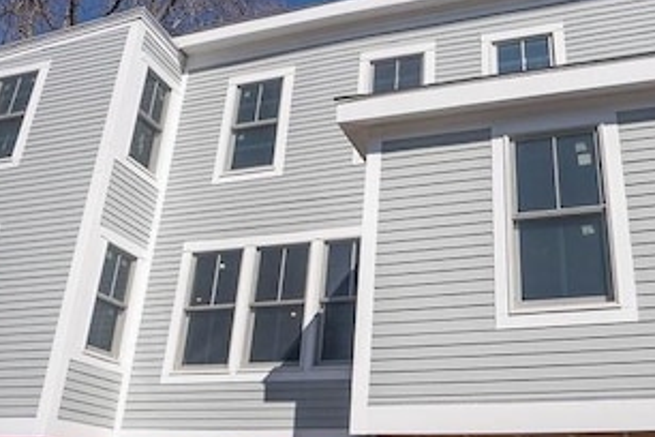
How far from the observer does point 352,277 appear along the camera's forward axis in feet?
30.9

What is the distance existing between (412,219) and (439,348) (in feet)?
4.23

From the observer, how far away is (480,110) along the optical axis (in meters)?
6.41

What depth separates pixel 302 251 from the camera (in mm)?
9983

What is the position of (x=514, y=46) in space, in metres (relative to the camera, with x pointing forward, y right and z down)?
(10.28, 2.92, -2.67)

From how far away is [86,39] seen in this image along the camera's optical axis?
11.8 metres

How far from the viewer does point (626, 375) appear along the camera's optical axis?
5.06 m

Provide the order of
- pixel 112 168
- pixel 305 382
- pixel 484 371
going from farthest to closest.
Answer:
pixel 112 168
pixel 305 382
pixel 484 371

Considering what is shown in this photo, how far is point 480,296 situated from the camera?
5.85 meters

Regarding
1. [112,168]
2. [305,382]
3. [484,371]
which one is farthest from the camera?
[112,168]

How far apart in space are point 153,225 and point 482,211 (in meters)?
6.48

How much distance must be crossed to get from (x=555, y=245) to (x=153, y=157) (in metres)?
7.60

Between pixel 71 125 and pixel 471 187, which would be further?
pixel 71 125

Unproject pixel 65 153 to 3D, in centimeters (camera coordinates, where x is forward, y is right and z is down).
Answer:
(1083, -382, -96)

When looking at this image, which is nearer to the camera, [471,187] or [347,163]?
[471,187]

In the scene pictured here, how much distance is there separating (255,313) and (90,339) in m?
2.19

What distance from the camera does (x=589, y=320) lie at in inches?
211

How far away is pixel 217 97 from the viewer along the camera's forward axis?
12004mm

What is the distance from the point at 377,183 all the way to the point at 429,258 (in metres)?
0.99

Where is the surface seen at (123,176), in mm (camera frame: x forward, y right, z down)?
(10735, -2985, -615)

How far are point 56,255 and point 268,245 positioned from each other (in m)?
2.82

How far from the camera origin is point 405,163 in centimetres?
671

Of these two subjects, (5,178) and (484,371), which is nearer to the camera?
(484,371)
